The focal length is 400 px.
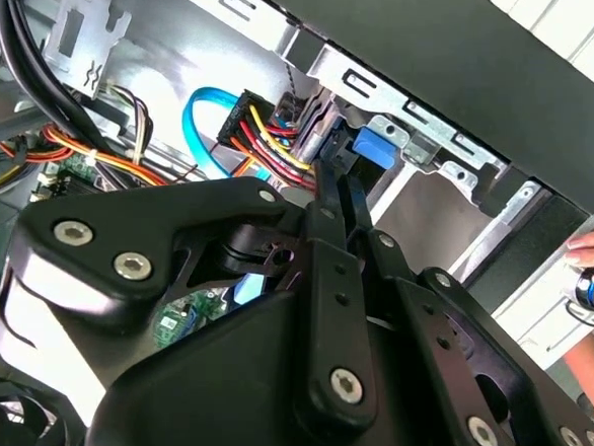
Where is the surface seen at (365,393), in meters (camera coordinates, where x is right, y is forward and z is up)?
(0.011, 0.066, -0.028)

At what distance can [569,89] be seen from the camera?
131 mm

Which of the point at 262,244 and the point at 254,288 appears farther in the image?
the point at 254,288

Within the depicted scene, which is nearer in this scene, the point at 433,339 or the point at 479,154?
the point at 433,339

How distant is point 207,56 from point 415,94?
20.2 centimetres

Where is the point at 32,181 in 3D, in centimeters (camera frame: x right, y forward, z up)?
(-21.6, 32.7, 3.4)

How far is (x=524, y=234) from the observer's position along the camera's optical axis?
6.13 inches

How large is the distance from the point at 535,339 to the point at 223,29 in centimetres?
41.0

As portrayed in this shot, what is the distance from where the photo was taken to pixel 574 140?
0.138 metres

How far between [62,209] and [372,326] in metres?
0.069

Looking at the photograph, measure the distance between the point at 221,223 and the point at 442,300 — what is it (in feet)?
0.204

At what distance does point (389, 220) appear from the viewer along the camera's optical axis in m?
0.306

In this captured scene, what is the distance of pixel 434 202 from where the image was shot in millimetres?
252

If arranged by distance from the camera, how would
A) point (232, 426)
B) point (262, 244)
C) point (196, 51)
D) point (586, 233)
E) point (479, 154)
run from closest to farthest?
point (232, 426) < point (262, 244) < point (479, 154) < point (196, 51) < point (586, 233)

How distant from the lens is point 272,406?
0.209 feet

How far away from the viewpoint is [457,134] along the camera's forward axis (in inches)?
5.62

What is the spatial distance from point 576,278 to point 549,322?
0.063 m

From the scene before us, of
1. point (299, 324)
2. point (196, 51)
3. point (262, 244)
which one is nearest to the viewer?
point (299, 324)

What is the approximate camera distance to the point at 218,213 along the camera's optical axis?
0.098 metres

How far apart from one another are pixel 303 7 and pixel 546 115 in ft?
0.294

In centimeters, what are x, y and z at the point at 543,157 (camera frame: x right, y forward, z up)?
(8.9, 14.1, 2.4)

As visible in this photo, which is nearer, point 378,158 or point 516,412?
point 516,412

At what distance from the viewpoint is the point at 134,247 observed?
0.248 feet
